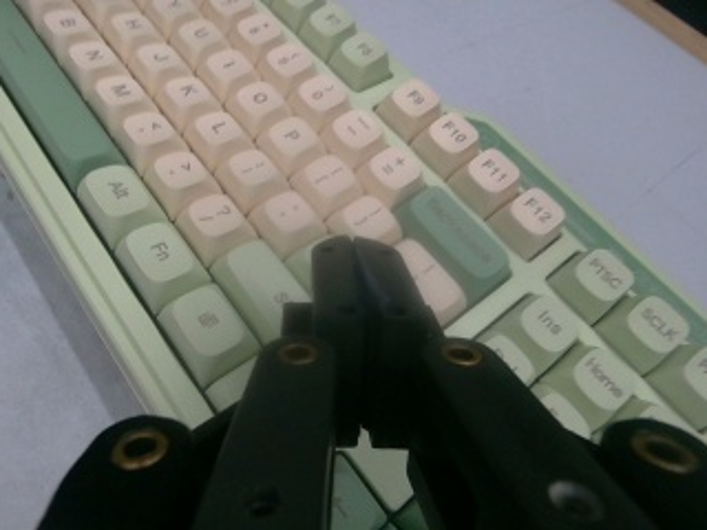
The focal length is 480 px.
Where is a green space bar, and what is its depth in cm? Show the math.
Position in the image: (65, 126)
Opposite edges: (13, 99), (59, 67)
Size in pixels = sqrt((59 - 13)**2 + (99 - 67)**2) = 56 px
Real size ~ 1.7 cm
Depth = focal length * real size / size in pixels = 480 * 1.7 / 56 = 14.6 cm
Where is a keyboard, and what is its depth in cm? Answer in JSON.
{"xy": [215, 131], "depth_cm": 15.1}
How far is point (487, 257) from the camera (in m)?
0.14
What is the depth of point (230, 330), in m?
0.12
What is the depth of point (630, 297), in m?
0.15
